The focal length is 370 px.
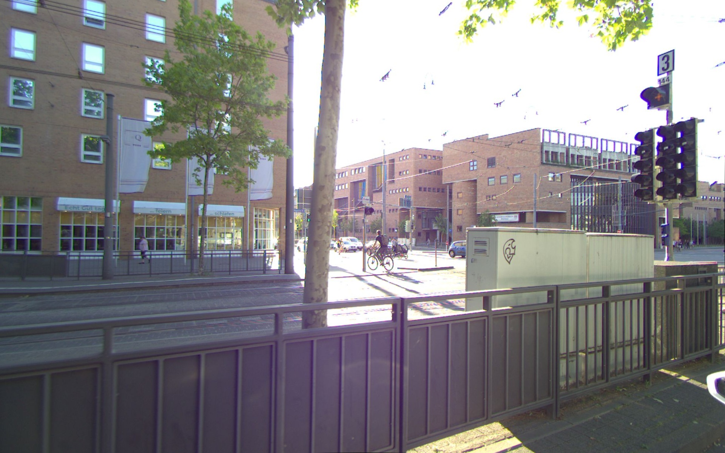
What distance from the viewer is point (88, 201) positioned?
75.3ft

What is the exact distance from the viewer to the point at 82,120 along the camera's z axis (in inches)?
913

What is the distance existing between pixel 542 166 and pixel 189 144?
205 ft

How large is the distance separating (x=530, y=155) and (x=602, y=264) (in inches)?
2661

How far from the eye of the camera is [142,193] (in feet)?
80.9

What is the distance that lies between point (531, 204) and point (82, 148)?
182 feet

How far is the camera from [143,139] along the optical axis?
2088cm

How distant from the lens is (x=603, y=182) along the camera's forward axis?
2643 inches

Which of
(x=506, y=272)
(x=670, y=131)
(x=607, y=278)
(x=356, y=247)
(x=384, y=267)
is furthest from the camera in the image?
(x=356, y=247)

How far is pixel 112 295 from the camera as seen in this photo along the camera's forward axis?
9.38 m

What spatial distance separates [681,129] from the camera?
21.9ft

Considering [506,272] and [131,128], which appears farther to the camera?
[131,128]

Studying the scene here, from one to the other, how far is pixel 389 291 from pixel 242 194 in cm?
2049

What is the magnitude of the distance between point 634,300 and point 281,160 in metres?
27.7

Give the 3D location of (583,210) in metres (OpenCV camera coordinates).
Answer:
(39.47, -3.36, 67.27)

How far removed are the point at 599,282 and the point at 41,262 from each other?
1590 cm

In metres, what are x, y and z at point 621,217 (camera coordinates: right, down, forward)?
(46.90, -2.11, 67.96)

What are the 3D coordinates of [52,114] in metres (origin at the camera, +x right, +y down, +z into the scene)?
(-18.88, -6.64, 22.46)

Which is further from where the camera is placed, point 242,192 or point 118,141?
point 242,192

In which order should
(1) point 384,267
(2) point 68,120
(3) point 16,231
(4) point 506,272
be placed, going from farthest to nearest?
(3) point 16,231 > (2) point 68,120 > (1) point 384,267 > (4) point 506,272

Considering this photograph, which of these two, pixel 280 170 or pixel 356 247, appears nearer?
pixel 280 170

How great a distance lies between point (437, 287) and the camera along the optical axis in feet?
37.3

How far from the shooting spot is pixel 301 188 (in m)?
2.33
